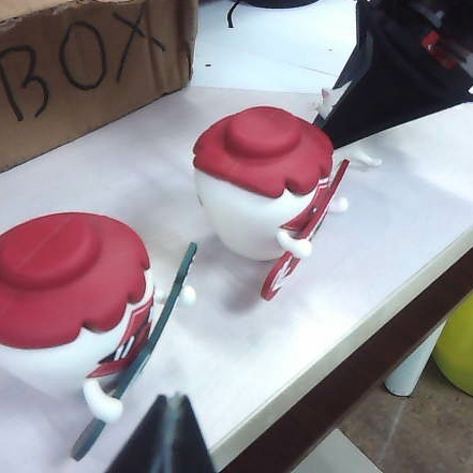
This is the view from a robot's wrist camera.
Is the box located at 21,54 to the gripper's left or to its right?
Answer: left
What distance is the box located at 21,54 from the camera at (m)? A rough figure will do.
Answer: ~0.29 m
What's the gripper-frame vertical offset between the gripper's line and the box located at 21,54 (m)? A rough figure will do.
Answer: up: 0.02 m
